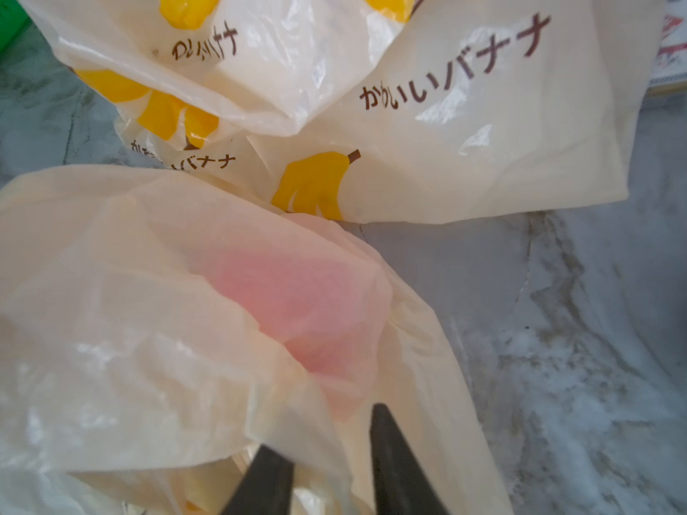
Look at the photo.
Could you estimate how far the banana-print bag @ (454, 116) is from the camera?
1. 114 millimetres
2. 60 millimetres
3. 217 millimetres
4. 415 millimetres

1

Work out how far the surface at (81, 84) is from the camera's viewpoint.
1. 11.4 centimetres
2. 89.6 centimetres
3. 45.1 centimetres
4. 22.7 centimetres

4

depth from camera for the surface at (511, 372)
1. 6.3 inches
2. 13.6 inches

1

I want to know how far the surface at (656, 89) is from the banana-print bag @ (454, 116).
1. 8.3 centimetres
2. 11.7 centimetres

2

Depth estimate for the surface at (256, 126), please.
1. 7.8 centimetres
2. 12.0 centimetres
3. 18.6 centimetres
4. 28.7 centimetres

2

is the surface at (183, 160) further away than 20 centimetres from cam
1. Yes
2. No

2

